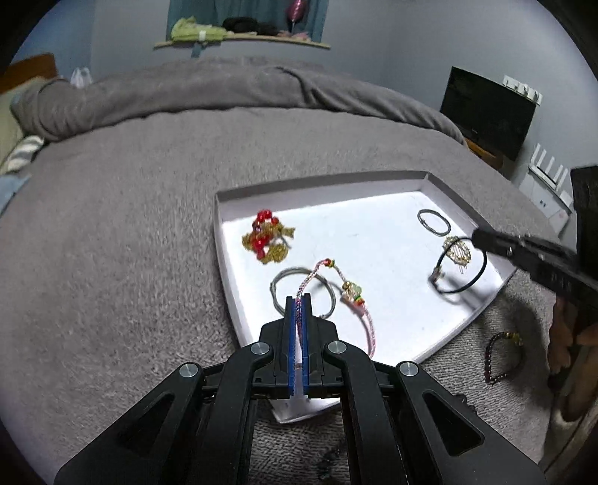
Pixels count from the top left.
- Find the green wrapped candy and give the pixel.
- I don't see a green wrapped candy.
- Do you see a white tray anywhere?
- Yes.
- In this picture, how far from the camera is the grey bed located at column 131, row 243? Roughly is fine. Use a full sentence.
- Relative to the camera, the grey bed located at column 131, row 243 sits at a depth of 18 cm.
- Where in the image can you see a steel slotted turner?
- I don't see a steel slotted turner.
